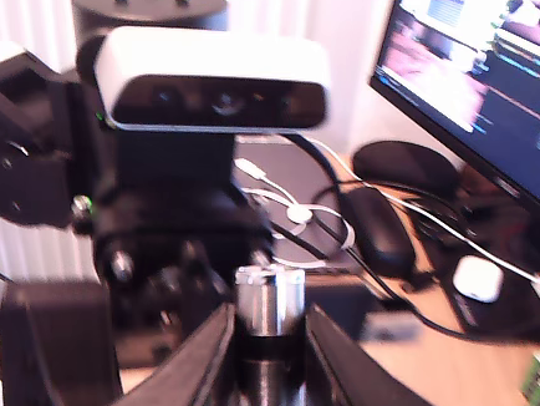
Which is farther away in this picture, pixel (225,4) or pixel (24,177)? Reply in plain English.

Farther: pixel (24,177)

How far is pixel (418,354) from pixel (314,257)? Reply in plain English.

Close to 17.4cm.

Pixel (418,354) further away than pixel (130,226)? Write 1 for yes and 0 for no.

1

